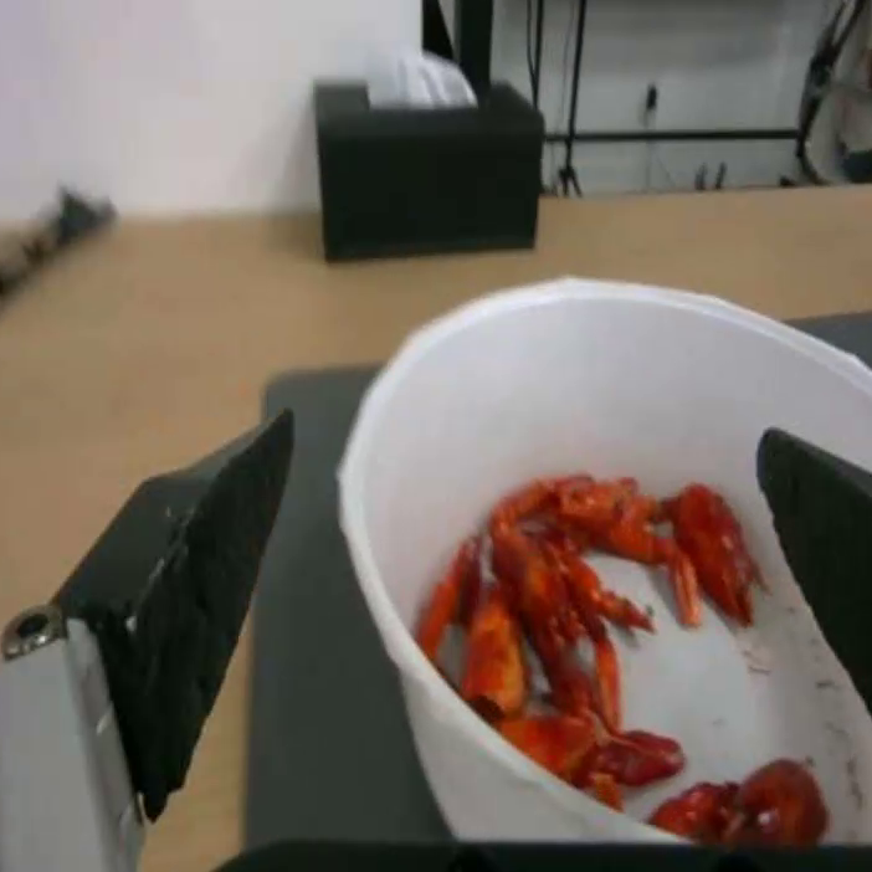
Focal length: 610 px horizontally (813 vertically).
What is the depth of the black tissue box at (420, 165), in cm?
54.7
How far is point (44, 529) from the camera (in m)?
0.325
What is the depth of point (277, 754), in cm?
25.0
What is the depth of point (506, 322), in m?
0.298
